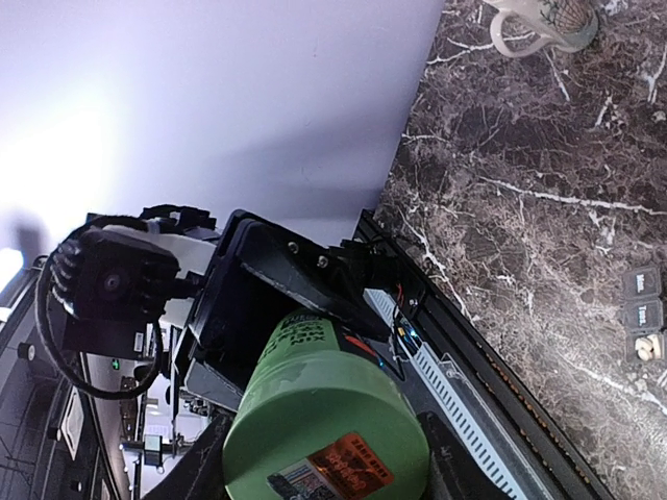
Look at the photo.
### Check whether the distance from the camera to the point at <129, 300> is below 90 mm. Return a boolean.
False

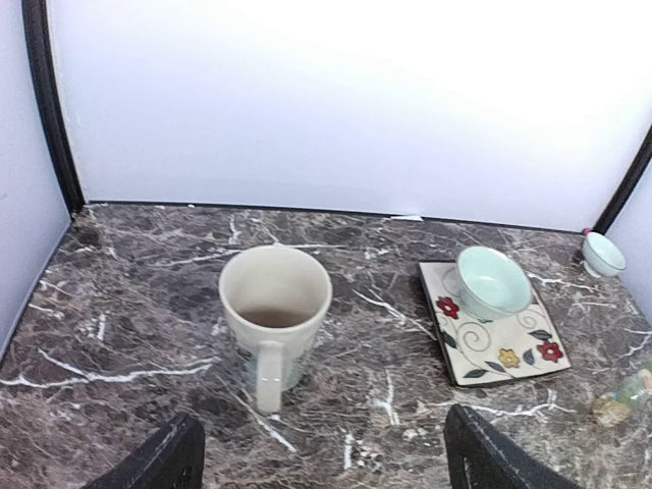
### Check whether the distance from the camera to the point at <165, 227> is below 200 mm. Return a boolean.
False

